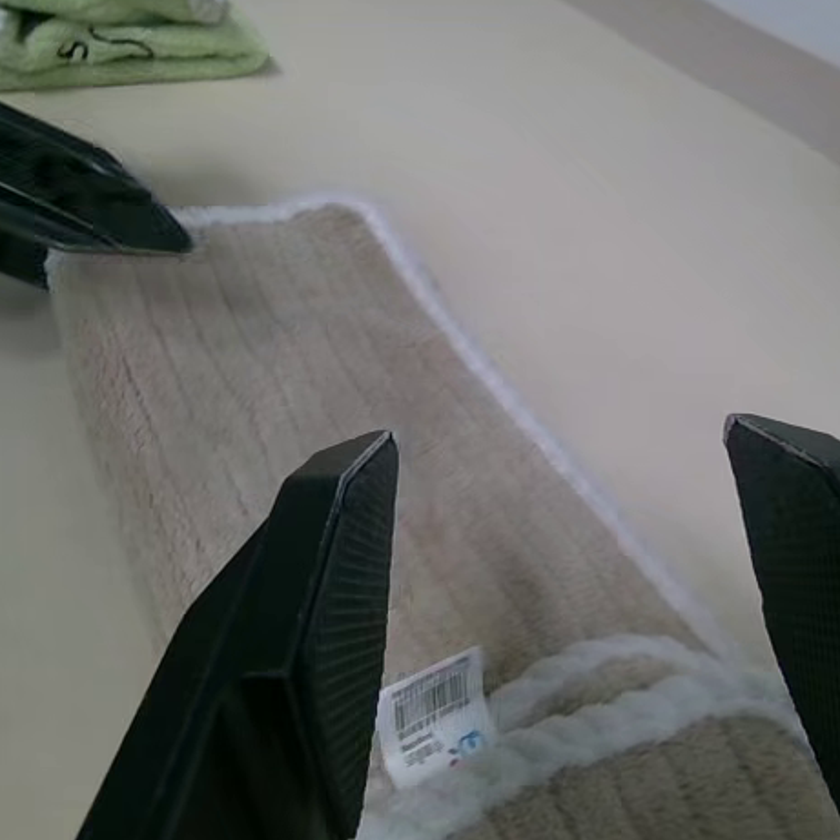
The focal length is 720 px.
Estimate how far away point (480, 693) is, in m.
0.15
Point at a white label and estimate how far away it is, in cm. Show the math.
Location: (427, 709)
Endpoints: (381, 745), (485, 696)
Apparent size = sqrt((485 - 381)**2 + (745 - 696)**2) = 115 px
Actual size ~ 2.3 cm
Depth = focal length * actual size / apparent size = 720 * 2.3 / 115 = 14.4 cm
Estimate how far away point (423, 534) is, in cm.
18.2
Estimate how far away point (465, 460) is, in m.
0.20
